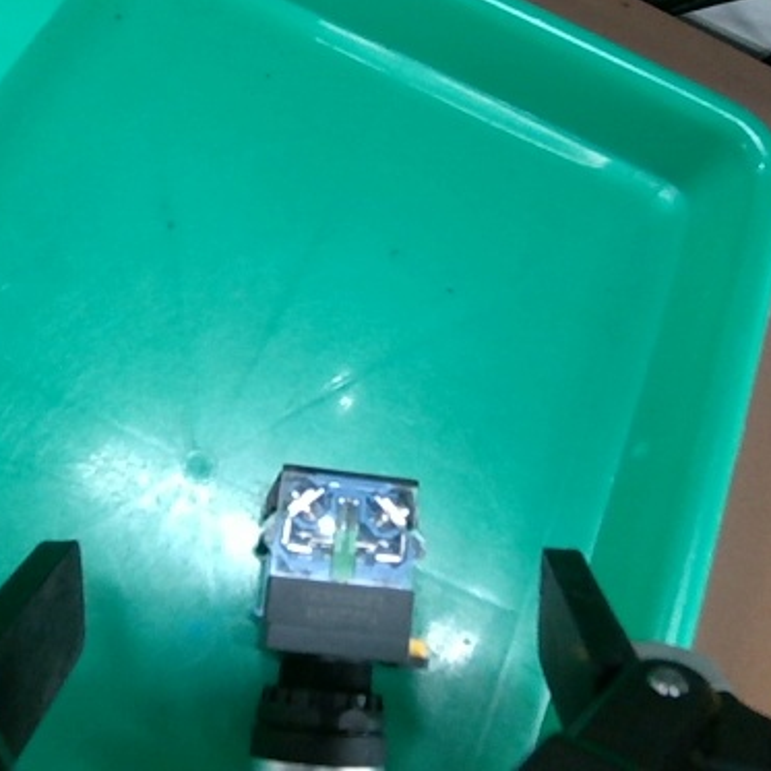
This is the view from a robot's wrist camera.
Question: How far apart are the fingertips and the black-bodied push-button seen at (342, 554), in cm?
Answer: roughly 1.8 cm

